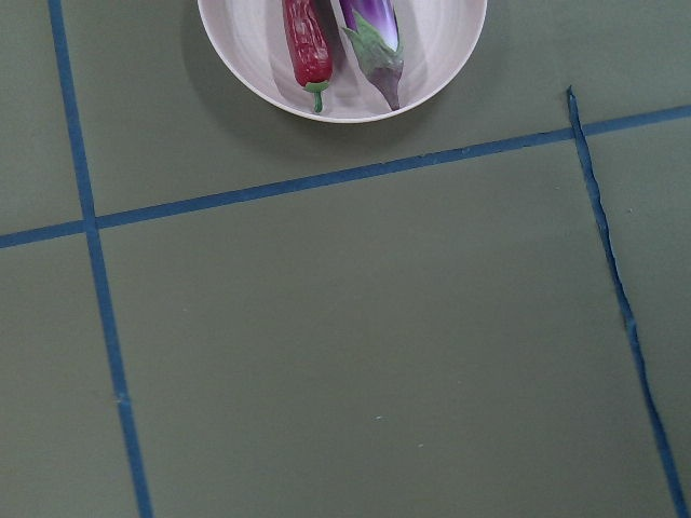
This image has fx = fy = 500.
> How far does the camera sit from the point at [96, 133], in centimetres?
Its depth is about 39.6 centimetres.
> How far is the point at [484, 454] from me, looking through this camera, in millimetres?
Around 386 millimetres.
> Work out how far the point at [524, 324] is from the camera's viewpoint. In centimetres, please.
39.8 centimetres from the camera.
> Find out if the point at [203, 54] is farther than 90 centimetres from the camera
No
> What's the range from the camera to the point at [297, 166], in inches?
The camera is 15.8 inches from the point at [297, 166].
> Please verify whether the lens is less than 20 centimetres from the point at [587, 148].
No
